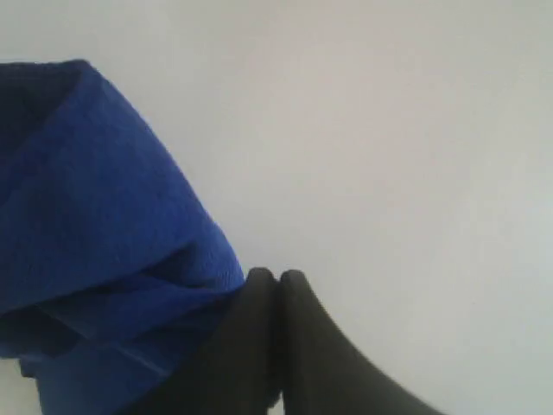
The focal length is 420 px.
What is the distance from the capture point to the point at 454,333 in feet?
0.793

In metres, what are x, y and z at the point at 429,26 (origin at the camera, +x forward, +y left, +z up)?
(0.297, -0.106, 0.114)

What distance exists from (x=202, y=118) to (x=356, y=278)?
14.9 centimetres

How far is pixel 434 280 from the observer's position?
251 mm

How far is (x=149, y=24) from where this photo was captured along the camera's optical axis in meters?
0.323

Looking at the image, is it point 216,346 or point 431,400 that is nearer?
point 216,346

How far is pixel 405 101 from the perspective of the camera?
28.4cm

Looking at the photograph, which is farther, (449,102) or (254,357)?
(449,102)

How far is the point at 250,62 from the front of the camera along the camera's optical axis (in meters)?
0.305

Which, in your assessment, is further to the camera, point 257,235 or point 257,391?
point 257,235

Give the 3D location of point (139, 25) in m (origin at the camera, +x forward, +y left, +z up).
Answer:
(0.323, 0.103, 0.125)

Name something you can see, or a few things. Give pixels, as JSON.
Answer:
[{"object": "towel", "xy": [103, 225]}]

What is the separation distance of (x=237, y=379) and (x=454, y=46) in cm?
28.7

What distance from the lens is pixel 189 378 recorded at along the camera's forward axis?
0.220ft

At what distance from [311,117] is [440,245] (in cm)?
11.6

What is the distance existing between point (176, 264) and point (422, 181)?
0.584 feet

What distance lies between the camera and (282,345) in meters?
0.096

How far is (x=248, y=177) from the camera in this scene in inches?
11.07
